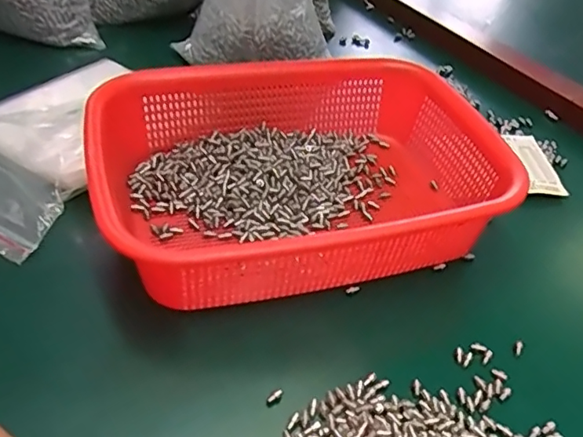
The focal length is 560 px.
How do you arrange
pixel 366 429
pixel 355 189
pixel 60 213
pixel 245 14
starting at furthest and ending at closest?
pixel 245 14, pixel 355 189, pixel 60 213, pixel 366 429

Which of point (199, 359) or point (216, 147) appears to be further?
point (216, 147)

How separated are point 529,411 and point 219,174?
27.7 cm

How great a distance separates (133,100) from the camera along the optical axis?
17.11 inches

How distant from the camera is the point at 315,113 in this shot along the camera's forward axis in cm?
50.0

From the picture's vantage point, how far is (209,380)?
42.8 centimetres

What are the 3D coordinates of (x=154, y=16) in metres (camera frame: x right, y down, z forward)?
(-0.159, -0.234, 0.659)

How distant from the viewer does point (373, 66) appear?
485mm

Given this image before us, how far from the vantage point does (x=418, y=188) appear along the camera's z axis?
46.6cm

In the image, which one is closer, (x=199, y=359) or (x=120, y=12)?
(x=199, y=359)

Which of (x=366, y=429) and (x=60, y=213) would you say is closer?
(x=366, y=429)

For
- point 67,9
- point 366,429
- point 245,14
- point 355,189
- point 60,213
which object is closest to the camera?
point 366,429

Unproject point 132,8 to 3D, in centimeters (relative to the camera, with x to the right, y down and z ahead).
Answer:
(-17.8, -23.5, 63.8)

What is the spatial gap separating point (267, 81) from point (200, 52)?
13.2 cm

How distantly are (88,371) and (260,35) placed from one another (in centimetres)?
32.5

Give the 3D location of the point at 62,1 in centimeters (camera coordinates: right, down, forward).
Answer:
(-23.5, -22.2, 58.8)

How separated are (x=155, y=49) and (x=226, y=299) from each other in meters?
0.445

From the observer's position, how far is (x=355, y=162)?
0.483 m

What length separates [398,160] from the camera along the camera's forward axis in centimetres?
49.4

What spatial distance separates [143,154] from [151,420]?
207 mm

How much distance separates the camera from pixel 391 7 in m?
0.728

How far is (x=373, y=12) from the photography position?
742 mm

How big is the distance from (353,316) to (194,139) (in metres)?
0.197
